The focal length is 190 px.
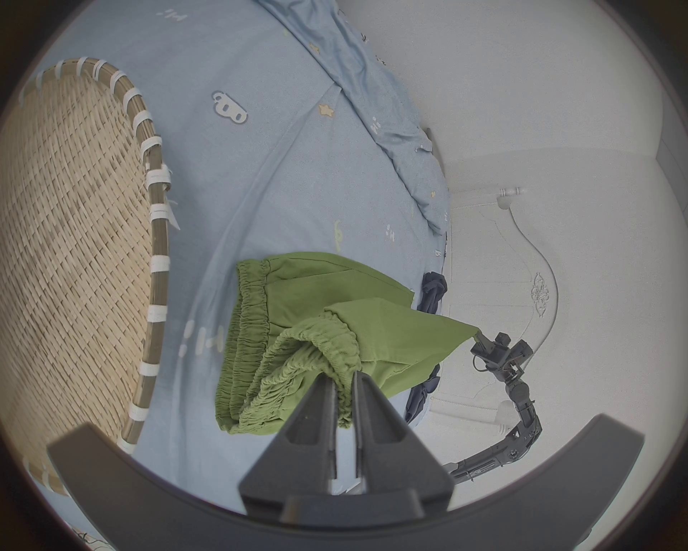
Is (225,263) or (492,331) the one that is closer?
(225,263)

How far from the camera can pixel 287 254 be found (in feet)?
0.717

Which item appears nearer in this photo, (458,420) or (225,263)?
(225,263)

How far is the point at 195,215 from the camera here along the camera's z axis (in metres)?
0.138

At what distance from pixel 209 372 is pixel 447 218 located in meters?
1.025

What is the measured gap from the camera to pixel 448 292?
3.312 ft

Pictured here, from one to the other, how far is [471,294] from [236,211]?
1.133 m

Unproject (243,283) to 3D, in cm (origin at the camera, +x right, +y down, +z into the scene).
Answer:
(-9.9, 0.7, 16.9)

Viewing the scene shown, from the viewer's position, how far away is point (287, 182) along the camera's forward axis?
0.220 metres

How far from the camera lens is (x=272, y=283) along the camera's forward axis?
19.6 centimetres

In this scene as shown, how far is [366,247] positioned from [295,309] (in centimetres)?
20.9

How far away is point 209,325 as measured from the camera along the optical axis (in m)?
0.147

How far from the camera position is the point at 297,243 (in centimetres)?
23.4

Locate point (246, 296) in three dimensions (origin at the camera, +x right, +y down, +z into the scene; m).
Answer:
(-0.095, 0.020, 0.169)

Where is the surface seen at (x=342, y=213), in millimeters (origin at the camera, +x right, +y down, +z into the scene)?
(-3, -106, 307)

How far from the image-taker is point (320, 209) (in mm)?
267

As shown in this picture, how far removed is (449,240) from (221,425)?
1.335 metres

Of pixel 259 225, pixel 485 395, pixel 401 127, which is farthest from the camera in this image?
pixel 485 395

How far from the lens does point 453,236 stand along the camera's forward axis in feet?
3.624

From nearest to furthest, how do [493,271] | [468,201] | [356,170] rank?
[356,170], [493,271], [468,201]

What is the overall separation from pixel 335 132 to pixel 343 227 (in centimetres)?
18.8

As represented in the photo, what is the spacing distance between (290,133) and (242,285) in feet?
0.713

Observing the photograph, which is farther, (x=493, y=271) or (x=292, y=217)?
(x=493, y=271)
